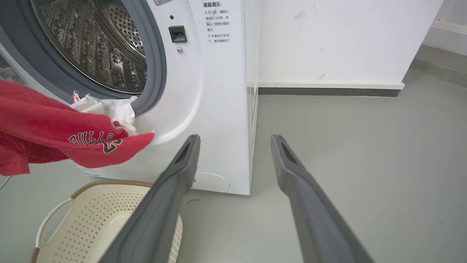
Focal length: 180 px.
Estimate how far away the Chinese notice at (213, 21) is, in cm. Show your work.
Real size: about 3.4 cm
Edge pixels: (204, 23), (230, 20)
Size in the image = sqrt((230 - 204)^2 + (23 - 20)^2) = 26 px
Distance from the camera = focal length * real size / size in the image = 180 * 3.4 / 26 = 23.5 cm
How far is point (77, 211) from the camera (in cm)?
46.3
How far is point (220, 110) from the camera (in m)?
0.329
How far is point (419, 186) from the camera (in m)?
0.543
